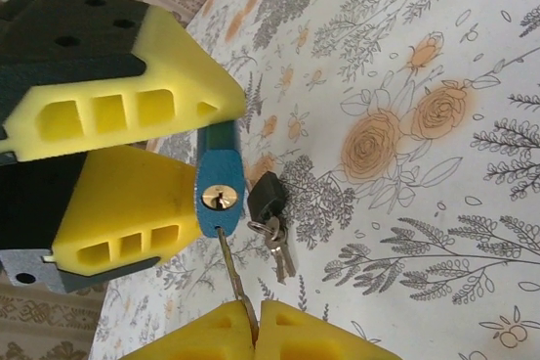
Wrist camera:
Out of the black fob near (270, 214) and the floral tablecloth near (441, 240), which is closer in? It's the floral tablecloth.
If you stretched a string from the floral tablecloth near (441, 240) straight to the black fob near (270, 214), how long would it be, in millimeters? Approximately 120 mm.
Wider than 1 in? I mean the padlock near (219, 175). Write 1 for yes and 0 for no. 0
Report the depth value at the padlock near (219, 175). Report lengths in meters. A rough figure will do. 0.11 m from the camera.
